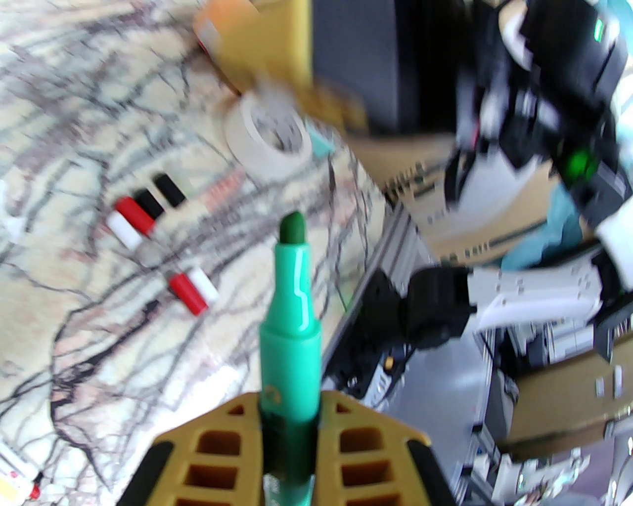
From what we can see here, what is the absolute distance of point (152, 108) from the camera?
1.047 feet

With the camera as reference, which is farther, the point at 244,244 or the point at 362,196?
the point at 362,196

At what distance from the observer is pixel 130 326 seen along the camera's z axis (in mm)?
235

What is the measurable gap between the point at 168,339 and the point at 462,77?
0.266 meters

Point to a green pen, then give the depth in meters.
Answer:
(292,296), 0.070 meters

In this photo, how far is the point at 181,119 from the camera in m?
0.343

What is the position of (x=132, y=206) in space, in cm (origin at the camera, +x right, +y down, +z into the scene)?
(-13.1, -3.1, 25.6)

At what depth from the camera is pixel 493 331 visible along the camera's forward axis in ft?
2.752

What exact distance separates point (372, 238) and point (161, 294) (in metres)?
0.346

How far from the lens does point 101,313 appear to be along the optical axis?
8.75 inches

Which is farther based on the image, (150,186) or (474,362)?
(474,362)

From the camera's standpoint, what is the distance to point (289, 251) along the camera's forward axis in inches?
2.78

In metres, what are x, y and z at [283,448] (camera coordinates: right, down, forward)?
(-0.001, 0.052, 0.071)

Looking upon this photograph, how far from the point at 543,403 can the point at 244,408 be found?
3.362m

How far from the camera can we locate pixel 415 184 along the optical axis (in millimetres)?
609

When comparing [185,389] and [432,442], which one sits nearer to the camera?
[185,389]

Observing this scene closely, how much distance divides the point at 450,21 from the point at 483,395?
0.852 meters

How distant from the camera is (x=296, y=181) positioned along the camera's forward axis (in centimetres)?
43.7
